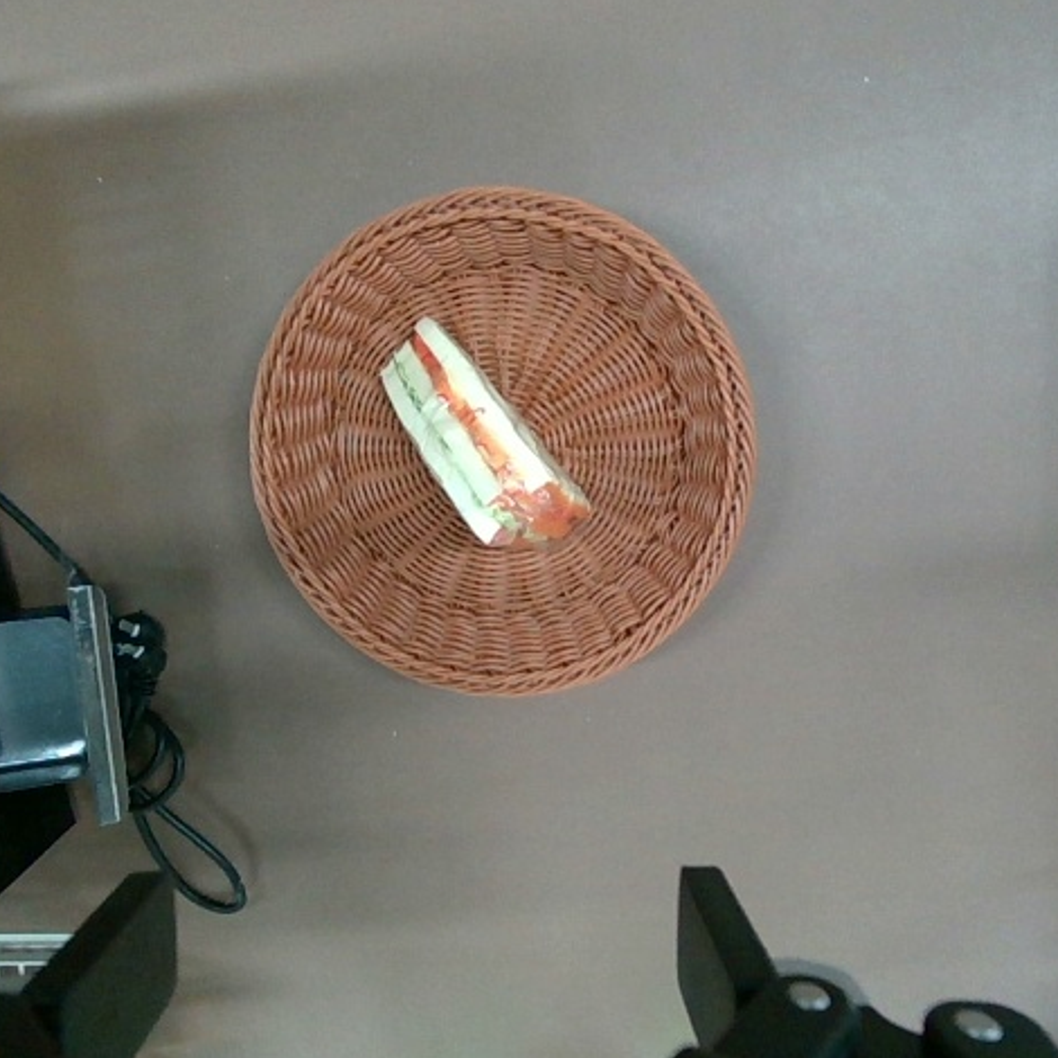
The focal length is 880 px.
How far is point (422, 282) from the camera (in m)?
0.519
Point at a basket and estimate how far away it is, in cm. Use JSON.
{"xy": [347, 572], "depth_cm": 54.6}
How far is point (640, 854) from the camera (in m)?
0.616
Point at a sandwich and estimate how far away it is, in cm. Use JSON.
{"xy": [482, 437], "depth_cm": 45.4}
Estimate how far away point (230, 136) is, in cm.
52.3
